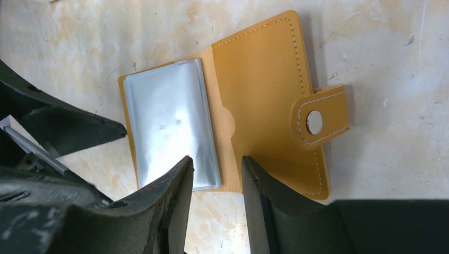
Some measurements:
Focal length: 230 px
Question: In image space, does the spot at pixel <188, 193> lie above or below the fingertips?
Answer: below

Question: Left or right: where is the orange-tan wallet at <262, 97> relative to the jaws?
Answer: right

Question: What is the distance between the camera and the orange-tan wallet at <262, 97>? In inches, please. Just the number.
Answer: 5.3

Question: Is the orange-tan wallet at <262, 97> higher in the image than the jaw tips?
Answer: yes

